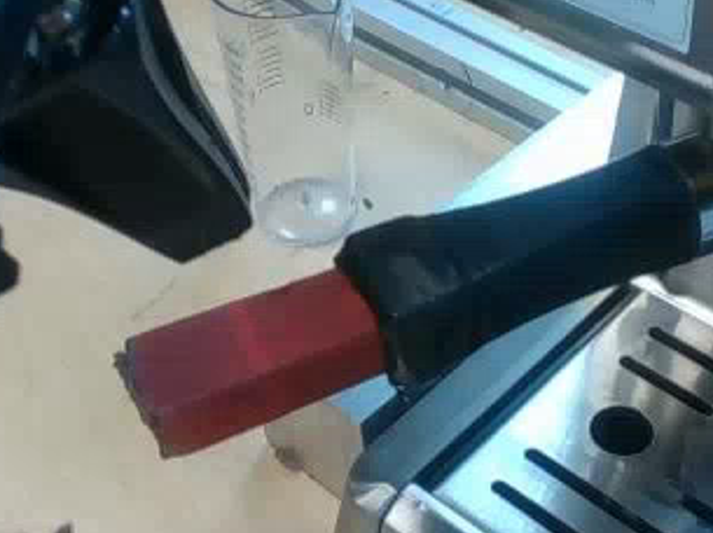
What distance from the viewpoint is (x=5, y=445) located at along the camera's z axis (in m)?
0.509

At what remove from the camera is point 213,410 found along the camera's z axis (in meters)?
0.262

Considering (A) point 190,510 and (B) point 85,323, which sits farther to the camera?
(B) point 85,323

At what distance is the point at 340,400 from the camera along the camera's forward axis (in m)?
0.446

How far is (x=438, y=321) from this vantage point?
27.2 cm

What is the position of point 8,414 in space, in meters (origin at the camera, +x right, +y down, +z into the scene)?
(-0.125, 0.054, 0.519)

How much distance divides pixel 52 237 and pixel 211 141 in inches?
12.10

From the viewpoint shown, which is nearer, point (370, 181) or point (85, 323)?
point (85, 323)

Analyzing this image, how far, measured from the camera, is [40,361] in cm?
53.8

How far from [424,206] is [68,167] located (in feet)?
1.020

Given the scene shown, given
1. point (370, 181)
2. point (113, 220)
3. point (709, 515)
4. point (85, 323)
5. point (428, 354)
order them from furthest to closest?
point (370, 181) → point (85, 323) → point (709, 515) → point (113, 220) → point (428, 354)

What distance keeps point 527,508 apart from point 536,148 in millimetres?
170

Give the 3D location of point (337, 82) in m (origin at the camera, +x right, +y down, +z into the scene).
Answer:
(-0.007, -0.068, 0.528)

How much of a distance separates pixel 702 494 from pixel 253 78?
22.1cm

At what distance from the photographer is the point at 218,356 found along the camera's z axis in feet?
0.874

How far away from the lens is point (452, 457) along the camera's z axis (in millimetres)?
425

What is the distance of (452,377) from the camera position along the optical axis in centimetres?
45.0

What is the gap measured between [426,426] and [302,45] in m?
0.150

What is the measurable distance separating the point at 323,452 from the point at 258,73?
0.141m

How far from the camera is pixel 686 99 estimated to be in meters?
0.264

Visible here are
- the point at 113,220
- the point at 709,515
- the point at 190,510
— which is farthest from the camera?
the point at 190,510

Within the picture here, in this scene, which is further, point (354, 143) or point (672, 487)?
point (354, 143)

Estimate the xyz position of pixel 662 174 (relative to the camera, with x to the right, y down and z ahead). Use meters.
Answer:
(0.062, -0.019, 0.289)
